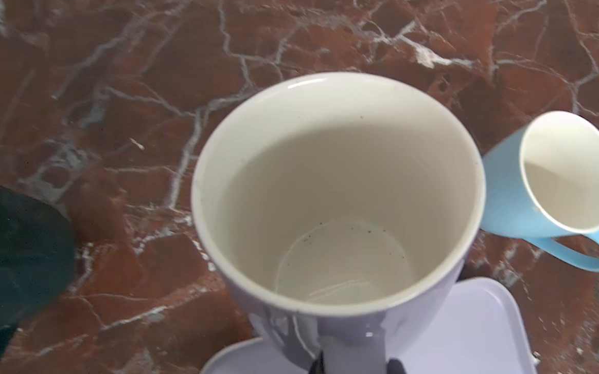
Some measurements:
The depth of the point at (336, 88) is 0.13 metres.
The point at (555, 79) is at a depth of 0.35 metres.
Seen from the camera, the point at (339, 50) lies further off than the point at (40, 281) by about 0.11 metres.
From where the picture was taken, the point at (526, 315) is about 0.29 metres away.
